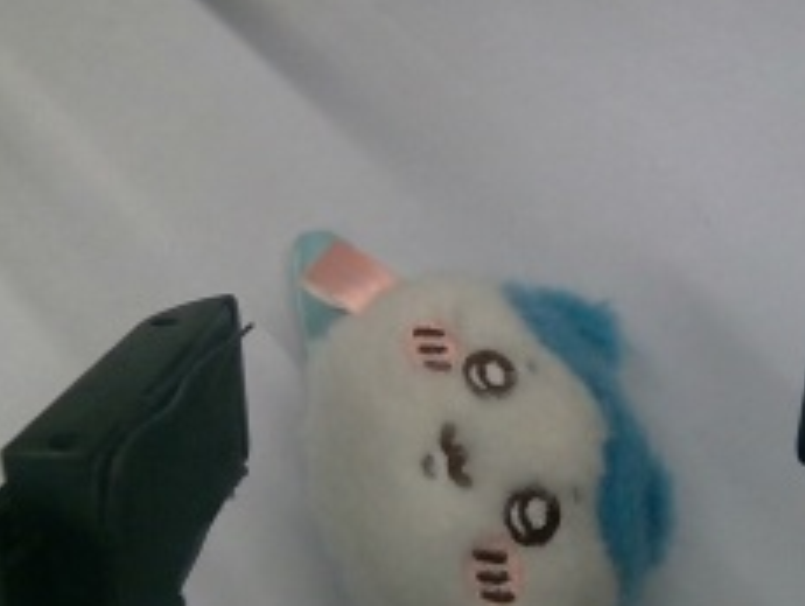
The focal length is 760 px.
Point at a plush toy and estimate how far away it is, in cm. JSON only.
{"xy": [491, 488], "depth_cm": 10.4}
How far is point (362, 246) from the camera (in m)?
0.155
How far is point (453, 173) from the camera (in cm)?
16.3
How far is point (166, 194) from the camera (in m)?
0.157
